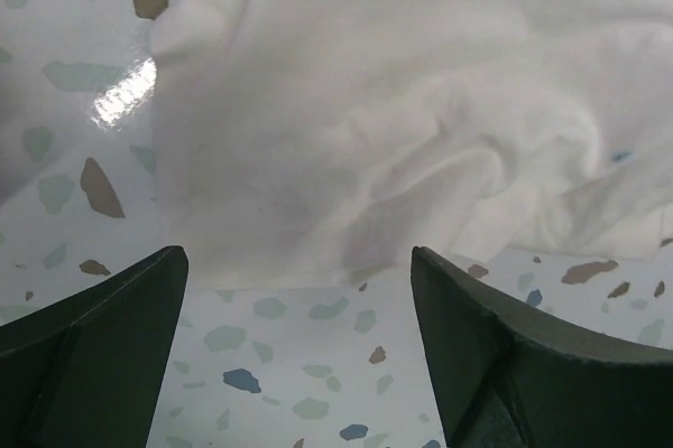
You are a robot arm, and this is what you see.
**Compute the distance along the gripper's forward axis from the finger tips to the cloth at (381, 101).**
65 millimetres

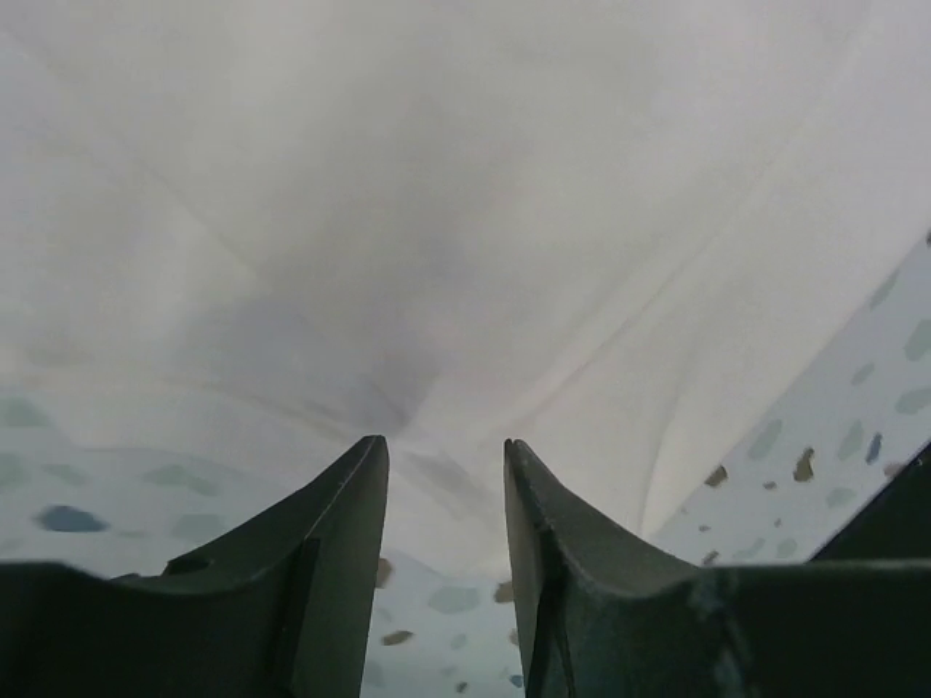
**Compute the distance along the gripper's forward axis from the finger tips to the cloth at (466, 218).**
68 millimetres

